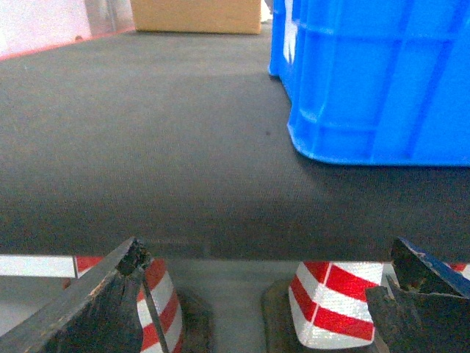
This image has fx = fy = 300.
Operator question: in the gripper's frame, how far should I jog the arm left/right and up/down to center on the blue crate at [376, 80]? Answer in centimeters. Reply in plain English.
To center the blue crate at [376, 80] on the tool axis, the gripper moves 7.6 cm to the right and 3.1 cm up.
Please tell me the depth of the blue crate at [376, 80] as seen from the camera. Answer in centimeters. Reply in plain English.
In camera coordinates, the blue crate at [376, 80] has a depth of 18.8 cm.
